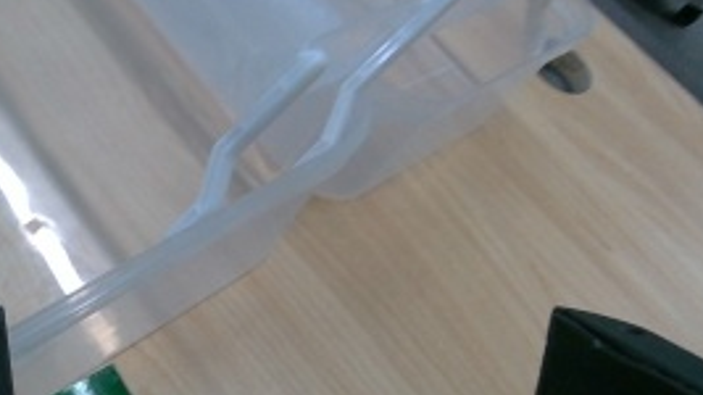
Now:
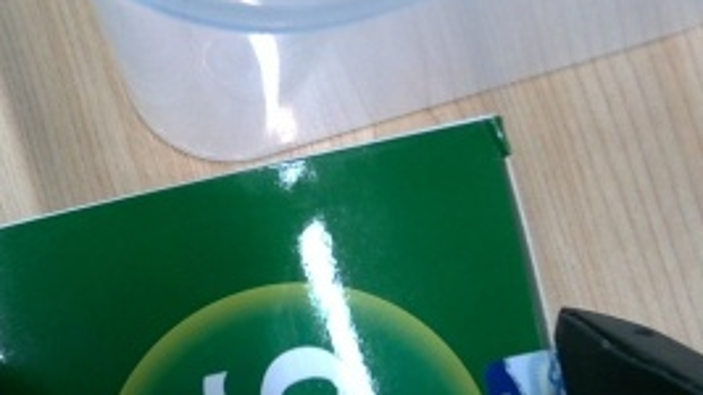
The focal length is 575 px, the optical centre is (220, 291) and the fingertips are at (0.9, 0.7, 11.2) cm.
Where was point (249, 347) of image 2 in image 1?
out of view
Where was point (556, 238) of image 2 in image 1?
[230, 392]
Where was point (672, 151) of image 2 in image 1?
[275, 328]
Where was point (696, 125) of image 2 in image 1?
[282, 310]
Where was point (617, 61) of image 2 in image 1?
[229, 291]
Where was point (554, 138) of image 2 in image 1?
[209, 338]
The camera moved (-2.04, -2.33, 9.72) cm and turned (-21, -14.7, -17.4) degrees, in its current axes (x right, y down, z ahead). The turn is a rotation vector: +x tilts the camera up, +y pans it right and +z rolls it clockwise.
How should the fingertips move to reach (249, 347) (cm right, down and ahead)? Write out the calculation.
In image 1: out of view, so can't triangulate
Estimated depth ≈ 7.7 cm
Right of the camera = (x - centre x) · depth / focal length = (249 - 220) · 7.7 / 575 = 0.4 cm
Down from the camera = (y - centre y) · depth / focal length = (347 - 291) · 7.7 / 575 = 0.7 cm
From the fingertips = (right, down, depth) - fingertips = (0.4, 0.7, 7.7) - (0.9, 0.7, 11.2) = (-0.5, 0.0, -3.5) cm
Would closing now pinch that exact spot? maybe
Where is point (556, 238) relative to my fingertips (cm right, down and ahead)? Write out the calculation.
In image 1: (230, 392)
Lens distortion: small
Corrected for the turn = (230, 392) rotated by (21, 14.7, 17.4) degrees = (382, 202)
Disparity in x = 382 - 556 = -174 px
Pixels from centre = 382 - 220 = 162 px
Depth = (focal length · move right - pixels from centre · move ahead) / disparity = (575 · (-2.04) - 162 · 9.72) / (-174) = (-1173 - 1574.64) / (-174) = -2747.64 / (-174) = 15.8 cm
Right of the camera = (x - centre x) · depth / focal length = (556 - 220) · 15.8 / 575 = 9.2 cm
Down from the camera = (y - centre y) · depth / focal length = (238 - 291) · 15.8 / 575 = -1.5 cm
From the fingertips = (right, down, depth) - fingertips = (9.2, -1.5, 15.8) - (0.9, 0.7, 11.2) = (8.3, -2.2, 4.6) cm
Would closing now pinch that exact spot? no
